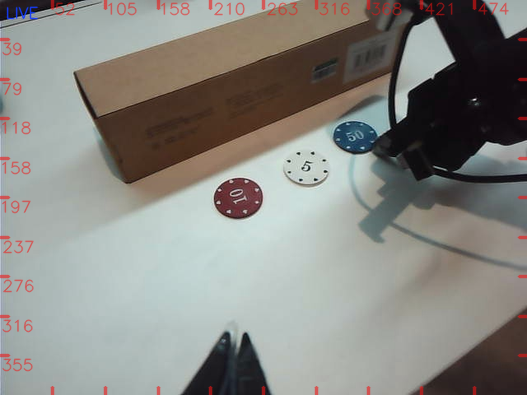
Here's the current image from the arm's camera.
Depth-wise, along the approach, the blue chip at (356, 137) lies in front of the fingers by 25.1 centimetres.
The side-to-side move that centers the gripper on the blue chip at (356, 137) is 8.2 centimetres to the right.
